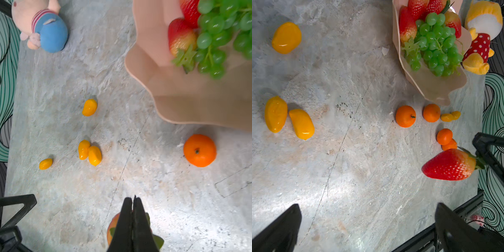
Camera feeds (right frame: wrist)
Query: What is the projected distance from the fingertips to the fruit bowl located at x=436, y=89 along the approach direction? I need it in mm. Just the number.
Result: 260
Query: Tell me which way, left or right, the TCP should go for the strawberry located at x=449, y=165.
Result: right
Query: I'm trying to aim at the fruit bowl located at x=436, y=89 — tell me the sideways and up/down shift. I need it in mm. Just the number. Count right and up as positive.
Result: 157, 20
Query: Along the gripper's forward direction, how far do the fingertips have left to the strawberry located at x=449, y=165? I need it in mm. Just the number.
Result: 72
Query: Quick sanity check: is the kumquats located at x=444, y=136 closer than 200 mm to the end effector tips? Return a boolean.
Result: False
